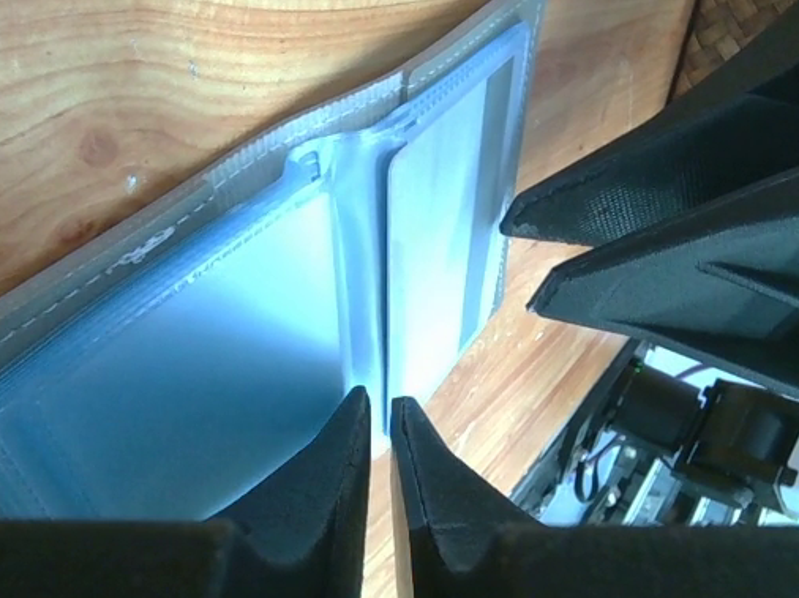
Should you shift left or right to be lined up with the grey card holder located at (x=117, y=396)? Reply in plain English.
Left, no doubt.
